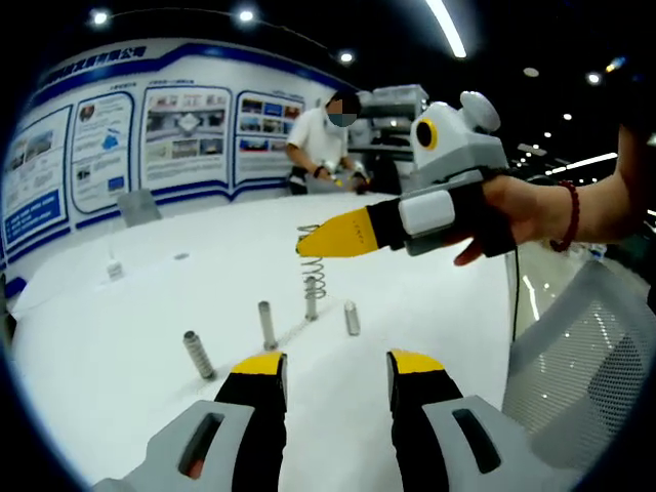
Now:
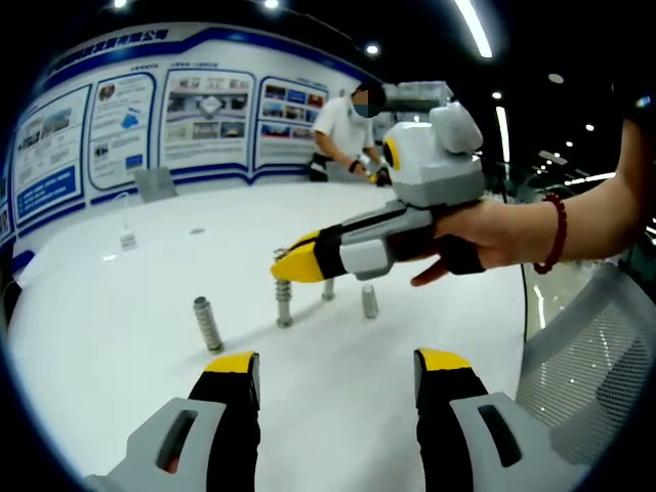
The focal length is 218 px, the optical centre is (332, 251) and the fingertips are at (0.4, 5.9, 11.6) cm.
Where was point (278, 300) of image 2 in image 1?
[262, 325]
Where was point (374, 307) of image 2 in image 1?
[357, 324]
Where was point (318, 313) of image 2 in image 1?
[302, 334]
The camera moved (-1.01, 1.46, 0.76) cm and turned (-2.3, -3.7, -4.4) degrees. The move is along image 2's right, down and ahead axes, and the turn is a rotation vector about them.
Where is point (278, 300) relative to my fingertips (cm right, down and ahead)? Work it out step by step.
Match in image 1: (262, 325)
Lens distortion: too large to triangulate
Estimated depth: about 20.1 cm
Right of the camera: about -5.2 cm
Down from the camera: about 4.8 cm
From the fingertips = (right, down, depth) - fingertips = (-5.2, 4.8, 20.1) - (0.4, 5.9, 11.6) = (-5.6, -1.1, 8.5) cm
Would the fingertips close on that exact spot? no
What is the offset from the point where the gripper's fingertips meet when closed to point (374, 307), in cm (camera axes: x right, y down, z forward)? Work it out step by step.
Match in image 1: (357, 324)
Lens distortion: too large to triangulate
Estimated depth: about 24.3 cm
Right of the camera: about 4.9 cm
Down from the camera: about 6.5 cm
From the fingertips = (right, down, depth) - fingertips = (4.9, 6.5, 24.3) - (0.4, 5.9, 11.6) = (4.5, 0.6, 12.7) cm
Would the fingertips close on that exact spot? no
